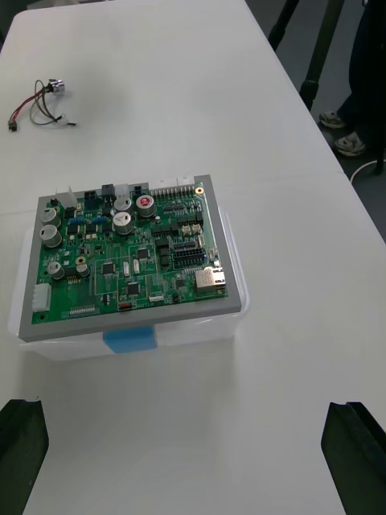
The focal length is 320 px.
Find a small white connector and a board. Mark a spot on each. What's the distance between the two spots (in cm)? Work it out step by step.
Small white connector: pixel (42, 295), depth ≈ 27.6 cm
Board: pixel (178, 251), depth ≈ 29.5 cm
Gap in the image plane ≈ 12.6 cm
Depth gap = 29.5 - 27.6 = 1.9 cm
Straight-line distance = √(gap in the image plane² + depth gap²) = √(12.6² + 1.9²) = 12.7 cm
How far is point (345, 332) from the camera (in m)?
0.39
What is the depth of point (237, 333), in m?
0.40
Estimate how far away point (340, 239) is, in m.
0.47
